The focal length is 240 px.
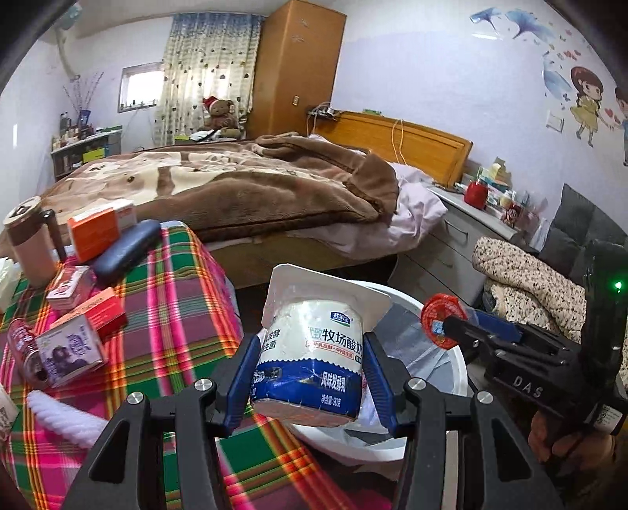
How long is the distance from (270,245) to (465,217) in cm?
62.8

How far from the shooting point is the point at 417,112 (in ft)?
3.616

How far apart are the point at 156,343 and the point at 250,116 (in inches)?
103.88

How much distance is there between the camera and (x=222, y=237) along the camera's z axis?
0.594 meters

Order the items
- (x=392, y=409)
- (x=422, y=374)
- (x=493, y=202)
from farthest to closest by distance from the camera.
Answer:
(x=493, y=202)
(x=422, y=374)
(x=392, y=409)

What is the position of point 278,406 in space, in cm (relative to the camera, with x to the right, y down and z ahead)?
(-1.3, 5.1, 8.3)

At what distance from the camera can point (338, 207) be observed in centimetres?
67.4

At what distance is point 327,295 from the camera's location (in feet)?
0.358

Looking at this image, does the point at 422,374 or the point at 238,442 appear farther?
the point at 422,374

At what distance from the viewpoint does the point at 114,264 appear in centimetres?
25.5

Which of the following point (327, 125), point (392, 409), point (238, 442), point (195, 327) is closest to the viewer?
point (392, 409)

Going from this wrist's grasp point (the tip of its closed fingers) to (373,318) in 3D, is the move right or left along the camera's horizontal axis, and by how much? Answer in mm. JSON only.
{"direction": "right", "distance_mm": 31}

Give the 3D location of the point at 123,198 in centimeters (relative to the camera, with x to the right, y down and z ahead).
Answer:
(-65.0, -26.6, 61.9)

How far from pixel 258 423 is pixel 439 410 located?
158 millimetres

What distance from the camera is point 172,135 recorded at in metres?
1.871

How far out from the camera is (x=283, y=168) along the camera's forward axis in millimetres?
1077

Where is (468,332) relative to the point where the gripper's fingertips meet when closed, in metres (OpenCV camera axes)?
(0.114, 0.006, 0.015)

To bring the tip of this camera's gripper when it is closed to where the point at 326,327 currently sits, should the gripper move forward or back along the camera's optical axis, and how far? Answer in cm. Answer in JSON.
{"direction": "back", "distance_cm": 3.3}

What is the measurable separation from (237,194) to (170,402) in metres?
0.622

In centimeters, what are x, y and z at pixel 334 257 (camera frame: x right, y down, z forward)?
(7.7, -5.6, 78.2)

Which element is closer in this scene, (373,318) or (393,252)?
(373,318)

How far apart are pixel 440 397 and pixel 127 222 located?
45.5cm

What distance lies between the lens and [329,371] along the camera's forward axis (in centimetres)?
8.8

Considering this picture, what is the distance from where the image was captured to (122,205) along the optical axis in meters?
0.300

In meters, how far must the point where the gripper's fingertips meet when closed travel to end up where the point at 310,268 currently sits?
0.642

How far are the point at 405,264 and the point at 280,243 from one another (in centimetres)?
54.4

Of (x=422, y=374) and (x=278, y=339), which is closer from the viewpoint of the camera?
(x=278, y=339)
